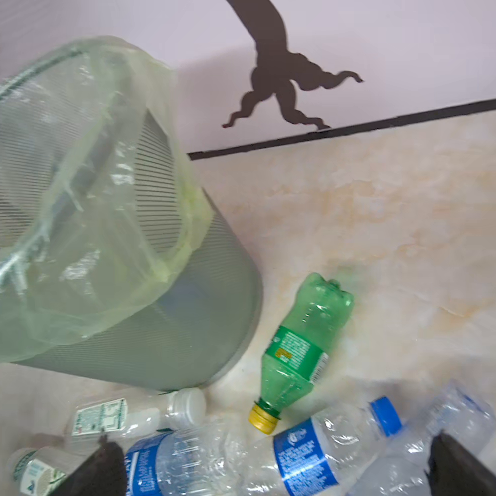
### Would the green bottle at (305, 339) be too far away for the gripper fingertips to reach if they can move at most 600 mm in a straight line? (Y/N)
N

### Which way, left or right, should the green bottle at (305, 339) be dragged across the image to reach the white-labelled bottle at (125, 414)?
Left

### With respect to the picture, does the green bottle at (305, 339) head down or up to reach the white-labelled bottle at (125, 414)?
Down

